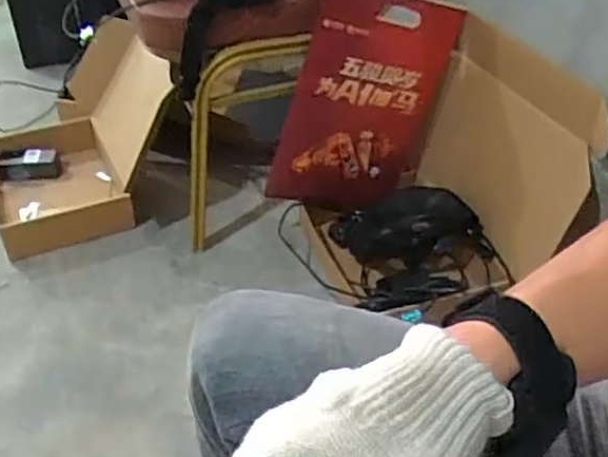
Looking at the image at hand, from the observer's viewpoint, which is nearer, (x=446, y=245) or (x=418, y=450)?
(x=418, y=450)

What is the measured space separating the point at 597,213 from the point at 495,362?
29.95 inches

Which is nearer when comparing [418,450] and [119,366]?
[418,450]

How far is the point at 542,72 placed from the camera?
125.5 cm

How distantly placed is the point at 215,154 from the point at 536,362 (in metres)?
1.44

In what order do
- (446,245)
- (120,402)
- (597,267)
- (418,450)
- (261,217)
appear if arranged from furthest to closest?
(261,217), (446,245), (120,402), (597,267), (418,450)

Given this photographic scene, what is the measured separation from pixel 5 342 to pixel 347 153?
721 millimetres

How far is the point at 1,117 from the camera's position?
1.74m

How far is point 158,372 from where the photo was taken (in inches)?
43.80

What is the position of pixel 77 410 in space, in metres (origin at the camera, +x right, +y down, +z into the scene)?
(-0.358, 0.287, 1.034)

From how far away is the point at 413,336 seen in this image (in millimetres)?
311

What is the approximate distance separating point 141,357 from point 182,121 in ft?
2.34

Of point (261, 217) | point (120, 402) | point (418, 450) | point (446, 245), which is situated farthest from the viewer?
point (261, 217)

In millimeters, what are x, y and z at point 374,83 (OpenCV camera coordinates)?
(131, -268, 1245)

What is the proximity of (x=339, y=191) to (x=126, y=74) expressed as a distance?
0.48 meters

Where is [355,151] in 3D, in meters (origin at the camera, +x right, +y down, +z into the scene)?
(0.102, -0.152, 1.321)

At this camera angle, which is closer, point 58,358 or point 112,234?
point 58,358

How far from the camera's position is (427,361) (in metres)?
0.28

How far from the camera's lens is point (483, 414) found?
0.27 meters

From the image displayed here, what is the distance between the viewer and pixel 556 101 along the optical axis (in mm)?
1298

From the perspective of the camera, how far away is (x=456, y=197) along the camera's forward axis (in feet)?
4.05

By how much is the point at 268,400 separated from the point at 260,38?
0.85 metres

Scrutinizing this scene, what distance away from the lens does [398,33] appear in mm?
1241
